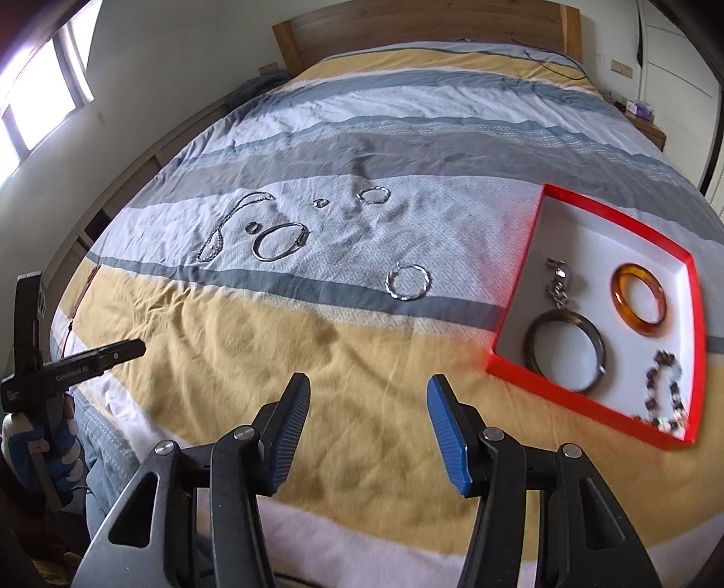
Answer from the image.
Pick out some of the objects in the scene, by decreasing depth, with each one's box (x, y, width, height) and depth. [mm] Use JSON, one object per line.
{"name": "silver chain necklace", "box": [196, 191, 79, 72], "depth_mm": 340}
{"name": "silver ring", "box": [252, 222, 58, 40], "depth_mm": 302}
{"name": "dark bangle bracelet", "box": [523, 309, 83, 85], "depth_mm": 183}

